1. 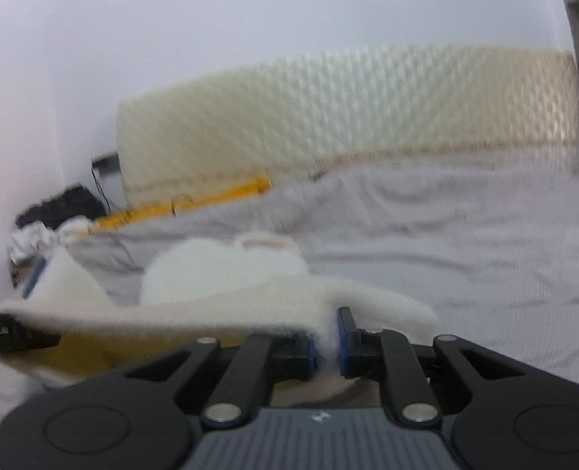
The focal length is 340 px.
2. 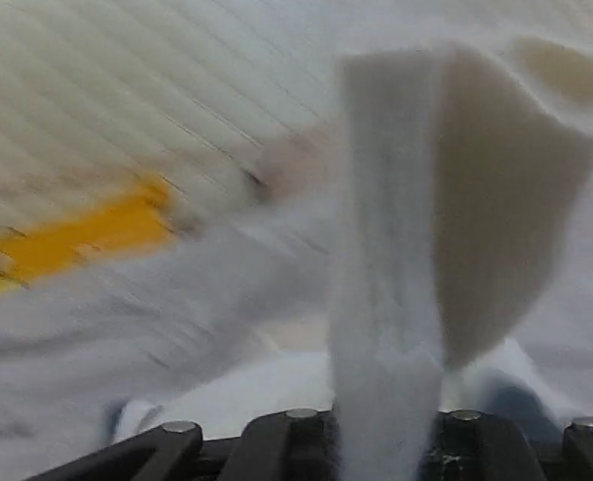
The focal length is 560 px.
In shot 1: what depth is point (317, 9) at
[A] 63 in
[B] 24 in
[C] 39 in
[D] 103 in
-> [C] 39 in
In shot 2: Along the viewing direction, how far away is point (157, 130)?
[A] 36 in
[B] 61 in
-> [A] 36 in
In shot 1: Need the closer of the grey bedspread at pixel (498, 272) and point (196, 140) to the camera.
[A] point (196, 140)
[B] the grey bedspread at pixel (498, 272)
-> [B] the grey bedspread at pixel (498, 272)
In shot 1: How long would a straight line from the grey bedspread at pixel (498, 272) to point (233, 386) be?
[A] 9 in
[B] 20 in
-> [B] 20 in
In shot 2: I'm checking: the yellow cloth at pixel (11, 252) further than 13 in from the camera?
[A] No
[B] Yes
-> [B] Yes
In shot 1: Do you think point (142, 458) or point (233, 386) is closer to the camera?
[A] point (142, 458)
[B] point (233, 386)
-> [A] point (142, 458)
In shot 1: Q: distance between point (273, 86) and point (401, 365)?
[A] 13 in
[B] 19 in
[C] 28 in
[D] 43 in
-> [D] 43 in
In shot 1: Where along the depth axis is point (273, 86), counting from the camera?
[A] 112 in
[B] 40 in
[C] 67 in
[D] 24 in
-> [B] 40 in
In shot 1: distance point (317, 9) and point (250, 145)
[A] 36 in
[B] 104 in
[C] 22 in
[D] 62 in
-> [C] 22 in
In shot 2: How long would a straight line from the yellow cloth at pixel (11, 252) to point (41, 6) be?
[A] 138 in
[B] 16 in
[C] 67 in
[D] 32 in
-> [B] 16 in
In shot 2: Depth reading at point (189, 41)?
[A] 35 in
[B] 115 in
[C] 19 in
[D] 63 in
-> [A] 35 in
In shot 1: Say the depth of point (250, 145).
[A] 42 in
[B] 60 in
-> [A] 42 in
